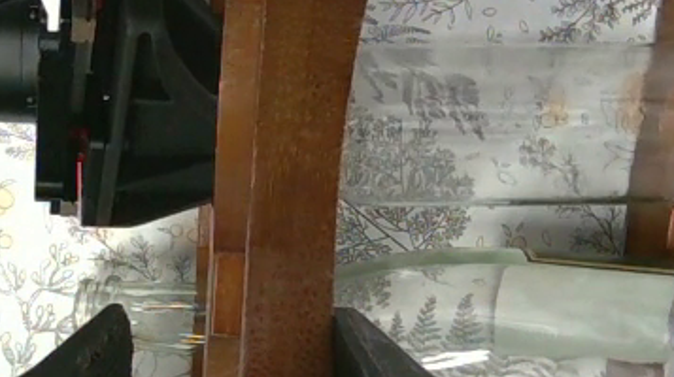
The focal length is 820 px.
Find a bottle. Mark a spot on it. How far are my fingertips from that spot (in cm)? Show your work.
Where the fingertips would meet: pixel (229, 321), depth ≈ 14.9 cm
Bottle: pixel (489, 125), depth ≈ 38.8 cm
Ahead = object depth - fingertip depth = 38.8 - 14.9 = 23.9 cm
Right of the fingertips ≈ 12.2 cm
Down from the fingertips ≈ -6.4 cm
Distance = √(ahead² + right² + down²) = √(23.9² + 12.2² + (-6.4)²) = 27.6 cm
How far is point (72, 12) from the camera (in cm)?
23.6
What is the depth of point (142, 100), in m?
0.268
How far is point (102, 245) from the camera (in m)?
0.385
